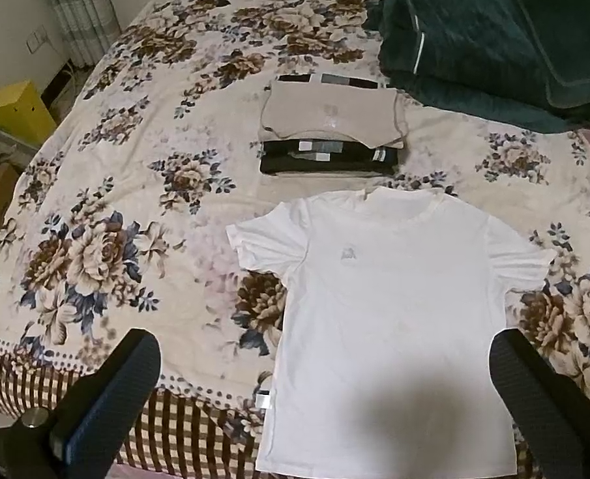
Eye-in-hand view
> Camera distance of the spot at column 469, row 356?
68.0 centimeters.
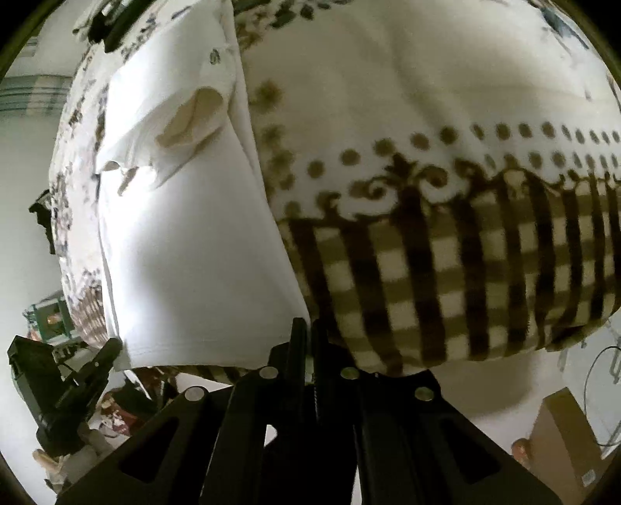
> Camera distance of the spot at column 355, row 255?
11.7 centimeters.
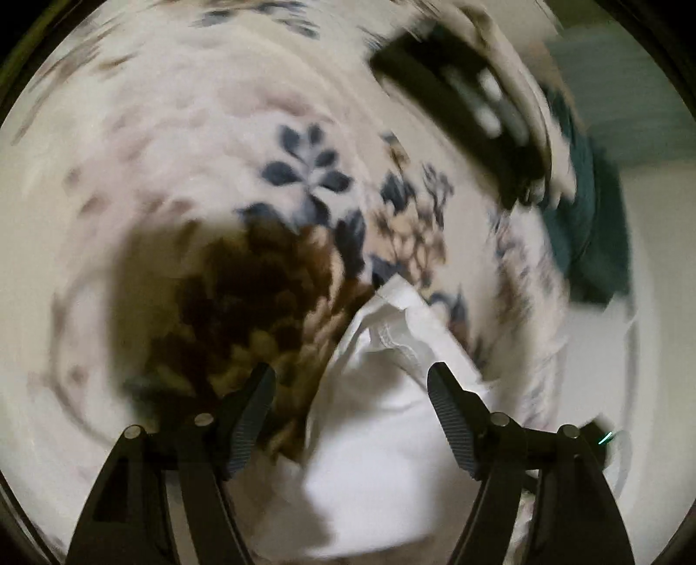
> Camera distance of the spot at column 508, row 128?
23.7 centimeters.
